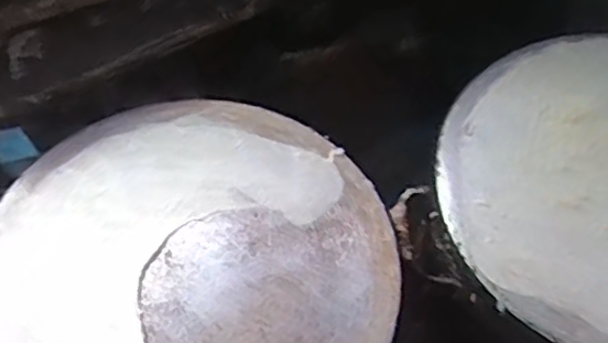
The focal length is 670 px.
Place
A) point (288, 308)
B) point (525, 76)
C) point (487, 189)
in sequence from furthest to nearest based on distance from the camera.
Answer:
point (525, 76) → point (487, 189) → point (288, 308)

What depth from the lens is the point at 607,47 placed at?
73.1cm

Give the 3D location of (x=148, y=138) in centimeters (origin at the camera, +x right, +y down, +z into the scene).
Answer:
(-15.4, -3.0, 68.2)

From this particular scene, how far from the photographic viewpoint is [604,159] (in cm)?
64.2

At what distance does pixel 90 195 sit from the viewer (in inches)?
25.30

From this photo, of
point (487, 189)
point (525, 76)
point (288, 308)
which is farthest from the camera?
point (525, 76)

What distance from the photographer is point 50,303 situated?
575 millimetres

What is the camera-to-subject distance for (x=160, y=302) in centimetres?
57.2

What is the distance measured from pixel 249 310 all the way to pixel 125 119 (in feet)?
0.845

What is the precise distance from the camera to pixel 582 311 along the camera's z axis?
57.1cm

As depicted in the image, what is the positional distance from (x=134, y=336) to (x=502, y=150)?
0.391m

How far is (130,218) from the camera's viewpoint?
62.2cm

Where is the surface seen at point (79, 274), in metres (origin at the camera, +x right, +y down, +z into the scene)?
(-0.196, 0.092, 0.588)

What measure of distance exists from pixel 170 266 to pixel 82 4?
13.21 inches

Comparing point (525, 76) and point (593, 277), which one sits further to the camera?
point (525, 76)

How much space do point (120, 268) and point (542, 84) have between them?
0.459 metres

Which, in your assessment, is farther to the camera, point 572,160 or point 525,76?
point 525,76

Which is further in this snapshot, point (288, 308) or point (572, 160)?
point (572, 160)

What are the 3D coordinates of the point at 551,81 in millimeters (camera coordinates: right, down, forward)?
(257, -91, 703)

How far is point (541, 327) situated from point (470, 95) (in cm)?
26.0

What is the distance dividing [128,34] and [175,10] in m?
0.061

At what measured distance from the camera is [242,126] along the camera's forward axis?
27.19 inches

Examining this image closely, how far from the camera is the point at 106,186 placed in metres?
0.647
